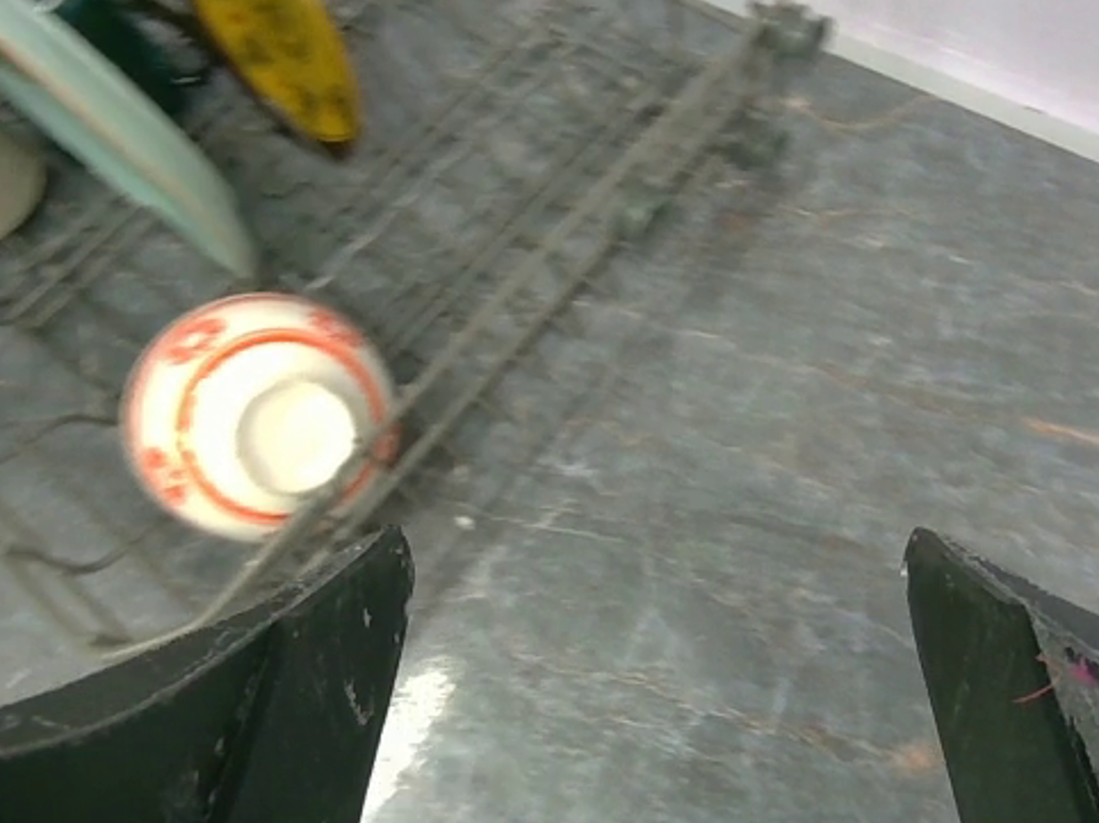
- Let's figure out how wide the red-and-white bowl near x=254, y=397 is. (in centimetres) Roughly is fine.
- 11 centimetres
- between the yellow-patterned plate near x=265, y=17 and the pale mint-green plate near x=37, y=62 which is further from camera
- the yellow-patterned plate
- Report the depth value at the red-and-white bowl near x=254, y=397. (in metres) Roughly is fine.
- 0.35 metres
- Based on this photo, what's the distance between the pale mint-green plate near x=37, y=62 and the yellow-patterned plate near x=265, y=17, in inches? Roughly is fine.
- 7 inches
